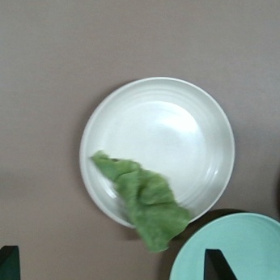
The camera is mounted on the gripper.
Q: How far is the leaf seen at (143, 199) from the end effector fingertips, in cm? Just the number.
A: 24.7
